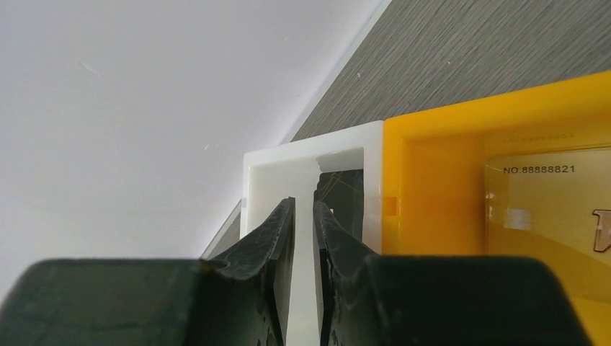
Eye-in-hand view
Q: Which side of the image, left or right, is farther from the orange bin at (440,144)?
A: left
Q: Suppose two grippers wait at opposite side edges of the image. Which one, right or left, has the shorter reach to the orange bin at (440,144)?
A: right
